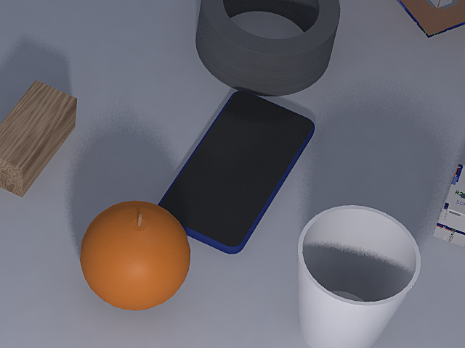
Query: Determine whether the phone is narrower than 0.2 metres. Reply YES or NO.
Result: YES.
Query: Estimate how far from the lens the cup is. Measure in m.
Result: I'd say 1.2 metres.
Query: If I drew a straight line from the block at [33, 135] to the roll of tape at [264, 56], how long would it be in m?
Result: About 0.2 metres apart.
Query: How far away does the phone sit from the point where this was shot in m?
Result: The phone sits about 1.3 metres away.
